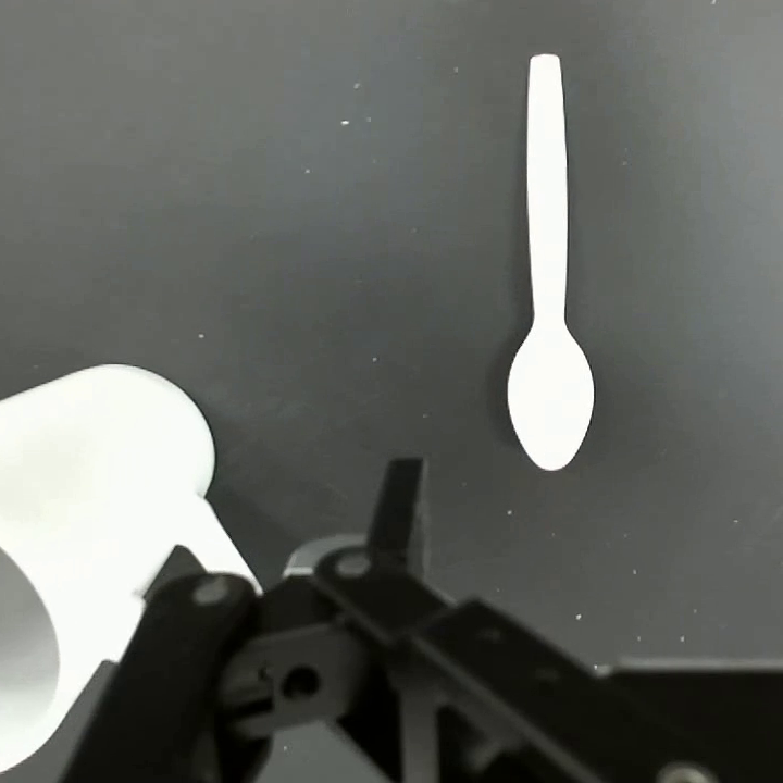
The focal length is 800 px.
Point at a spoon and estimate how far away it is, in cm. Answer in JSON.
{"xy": [547, 261], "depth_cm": 28.7}
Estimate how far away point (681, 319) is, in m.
0.299
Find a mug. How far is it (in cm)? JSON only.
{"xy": [70, 457], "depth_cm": 22.5}
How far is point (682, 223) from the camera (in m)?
0.289
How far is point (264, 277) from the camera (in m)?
0.295
